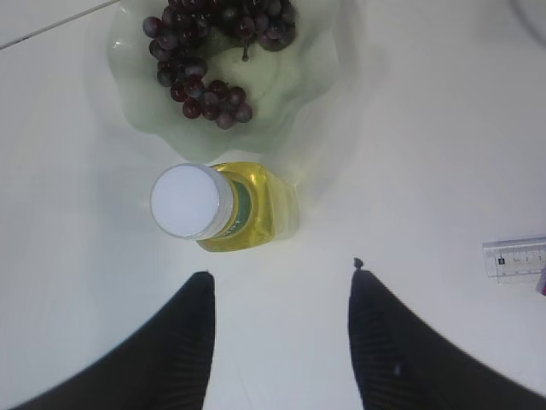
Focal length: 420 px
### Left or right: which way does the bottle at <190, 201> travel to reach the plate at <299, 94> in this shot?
right

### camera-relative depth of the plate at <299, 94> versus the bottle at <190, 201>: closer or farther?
farther

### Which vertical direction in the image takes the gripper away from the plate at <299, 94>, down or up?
down

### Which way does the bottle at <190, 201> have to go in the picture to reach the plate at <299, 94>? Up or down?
up

